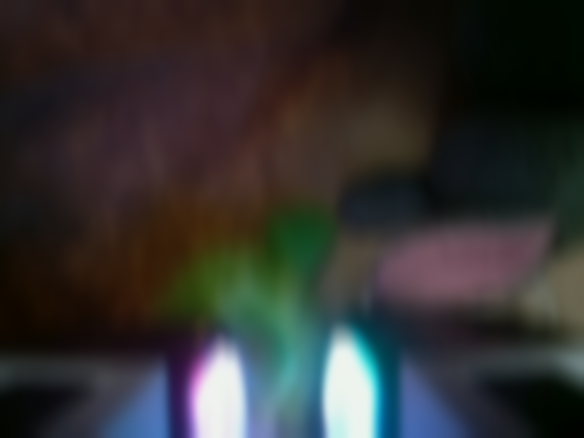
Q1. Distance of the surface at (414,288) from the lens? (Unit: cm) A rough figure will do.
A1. Roughly 7 centimeters.

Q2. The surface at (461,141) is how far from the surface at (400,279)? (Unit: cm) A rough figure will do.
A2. Roughly 3 centimeters.

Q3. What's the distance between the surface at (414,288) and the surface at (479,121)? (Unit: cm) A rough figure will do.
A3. Roughly 4 centimeters.

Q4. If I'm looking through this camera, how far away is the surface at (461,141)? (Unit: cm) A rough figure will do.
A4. Roughly 6 centimeters.

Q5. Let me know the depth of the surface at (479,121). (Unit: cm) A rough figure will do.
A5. Roughly 6 centimeters.

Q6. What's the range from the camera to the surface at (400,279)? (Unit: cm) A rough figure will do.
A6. Roughly 7 centimeters.

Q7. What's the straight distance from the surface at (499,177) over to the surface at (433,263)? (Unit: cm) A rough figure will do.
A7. Roughly 2 centimeters.

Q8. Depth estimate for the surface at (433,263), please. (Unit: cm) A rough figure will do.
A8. Roughly 6 centimeters.

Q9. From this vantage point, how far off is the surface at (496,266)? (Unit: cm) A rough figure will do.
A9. Roughly 6 centimeters.

